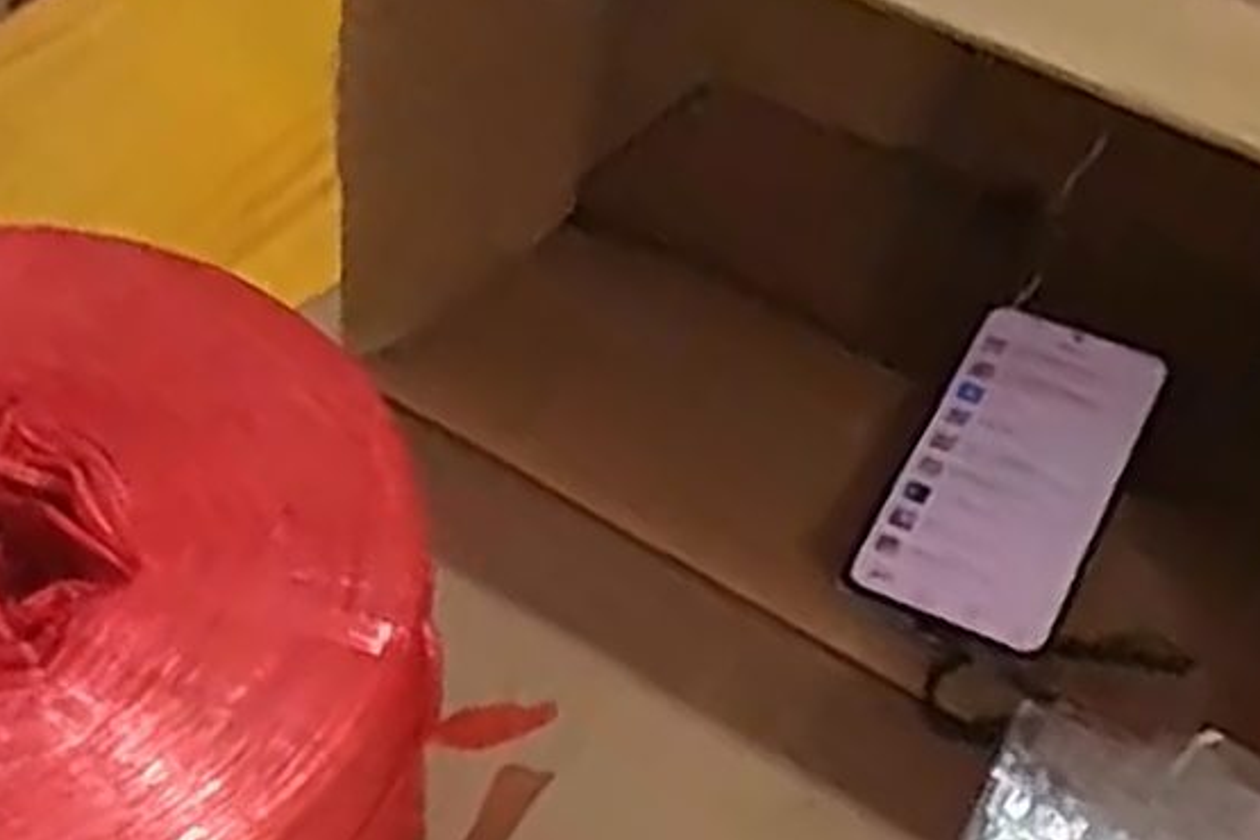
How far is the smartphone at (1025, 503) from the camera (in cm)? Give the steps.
Edges: (1075, 326), (938, 625)
True span across the line of sight ≈ 12.3 cm
Span in the image = sqrt((1075 - 938)^2 + (625 - 326)^2) = 329 px
Focal length ≈ 1680 px
Depth = focal length * true span / span in the image = 1680 * 12.3 / 329 = 62.8 cm
